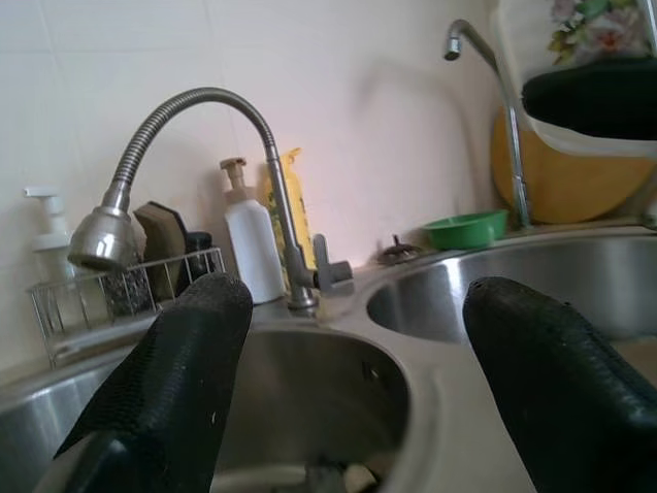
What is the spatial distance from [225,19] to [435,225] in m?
0.46

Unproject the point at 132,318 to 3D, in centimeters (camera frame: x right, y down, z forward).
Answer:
(-21.6, 7.9, 46.5)

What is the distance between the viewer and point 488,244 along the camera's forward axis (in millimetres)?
647

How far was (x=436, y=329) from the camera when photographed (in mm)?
568

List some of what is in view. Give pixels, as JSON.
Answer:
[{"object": "green bowl", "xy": [465, 227]}]

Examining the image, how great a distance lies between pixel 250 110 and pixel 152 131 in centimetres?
13.0

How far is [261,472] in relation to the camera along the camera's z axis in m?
0.45

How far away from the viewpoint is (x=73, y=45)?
1.637 ft

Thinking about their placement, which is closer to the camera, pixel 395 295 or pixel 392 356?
pixel 392 356

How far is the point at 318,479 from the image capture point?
16.56 inches

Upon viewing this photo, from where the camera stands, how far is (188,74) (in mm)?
556

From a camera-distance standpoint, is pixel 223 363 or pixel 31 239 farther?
pixel 31 239

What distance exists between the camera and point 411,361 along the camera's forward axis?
0.976 feet

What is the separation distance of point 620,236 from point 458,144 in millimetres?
338

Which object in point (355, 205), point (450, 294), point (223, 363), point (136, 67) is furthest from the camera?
point (355, 205)

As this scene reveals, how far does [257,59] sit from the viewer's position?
1.967ft

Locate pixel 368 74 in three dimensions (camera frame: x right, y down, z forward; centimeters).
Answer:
(6.7, -28.8, 70.5)
